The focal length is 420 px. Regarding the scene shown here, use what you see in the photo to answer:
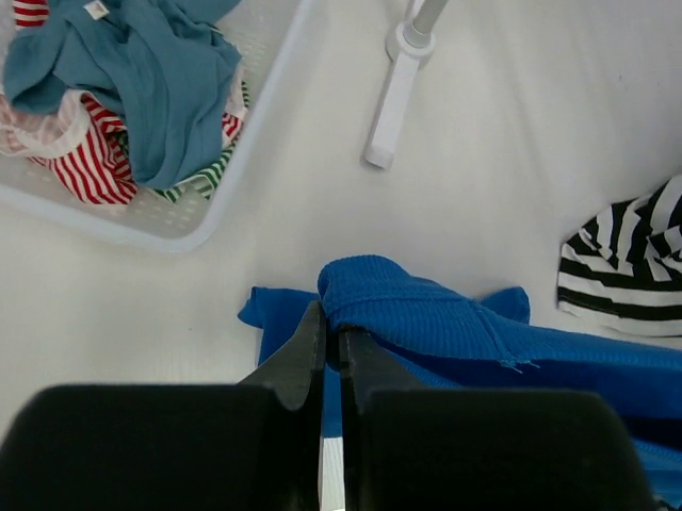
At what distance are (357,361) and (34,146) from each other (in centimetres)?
40.2

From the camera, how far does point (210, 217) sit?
1.102 feet

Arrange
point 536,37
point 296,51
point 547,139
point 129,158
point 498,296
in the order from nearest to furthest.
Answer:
point 129,158
point 498,296
point 296,51
point 547,139
point 536,37

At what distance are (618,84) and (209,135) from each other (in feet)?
1.919

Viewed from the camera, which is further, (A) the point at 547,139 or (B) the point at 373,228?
(A) the point at 547,139

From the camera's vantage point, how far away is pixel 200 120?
0.391m

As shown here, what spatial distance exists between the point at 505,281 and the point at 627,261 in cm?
16.8

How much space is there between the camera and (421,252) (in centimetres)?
47.5

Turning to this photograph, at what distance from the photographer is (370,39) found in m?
0.534

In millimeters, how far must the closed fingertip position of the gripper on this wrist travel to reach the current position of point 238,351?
291

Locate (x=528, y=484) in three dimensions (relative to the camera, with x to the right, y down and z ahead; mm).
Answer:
(13, 16, 30)

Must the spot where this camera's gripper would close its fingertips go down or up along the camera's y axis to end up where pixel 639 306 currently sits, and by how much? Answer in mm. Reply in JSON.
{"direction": "down", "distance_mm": 38}

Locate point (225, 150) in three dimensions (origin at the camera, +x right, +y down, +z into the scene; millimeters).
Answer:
(-114, -106, 404)

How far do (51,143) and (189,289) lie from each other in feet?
0.565

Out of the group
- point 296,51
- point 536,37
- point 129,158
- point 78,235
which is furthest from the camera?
point 536,37

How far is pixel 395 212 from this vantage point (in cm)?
48.2

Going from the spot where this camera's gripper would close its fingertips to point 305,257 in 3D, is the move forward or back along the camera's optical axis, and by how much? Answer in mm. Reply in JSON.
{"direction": "forward", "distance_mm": 299}

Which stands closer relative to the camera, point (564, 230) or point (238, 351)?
point (238, 351)

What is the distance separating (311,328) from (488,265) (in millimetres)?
413

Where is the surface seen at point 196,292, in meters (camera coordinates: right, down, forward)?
(-0.147, 0.033, 0.419)

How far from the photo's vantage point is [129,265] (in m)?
0.413

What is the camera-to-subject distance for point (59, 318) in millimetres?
390

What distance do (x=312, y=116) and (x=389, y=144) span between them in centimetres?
9.7

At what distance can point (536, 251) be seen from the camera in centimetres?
50.4

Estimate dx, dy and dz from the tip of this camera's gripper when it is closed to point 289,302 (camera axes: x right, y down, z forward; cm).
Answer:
(-5.1, 2.4, 26.8)

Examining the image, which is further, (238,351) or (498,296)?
(498,296)

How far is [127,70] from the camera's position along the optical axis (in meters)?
0.344
